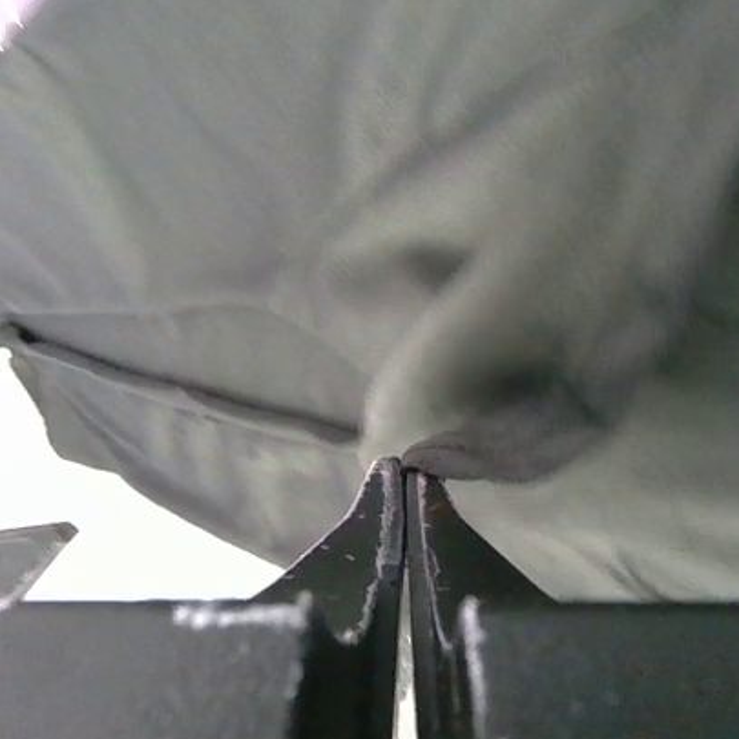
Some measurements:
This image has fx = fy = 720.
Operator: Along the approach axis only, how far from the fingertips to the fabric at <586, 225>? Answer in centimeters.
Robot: About 2.0 centimeters.
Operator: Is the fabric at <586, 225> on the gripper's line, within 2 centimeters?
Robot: No.
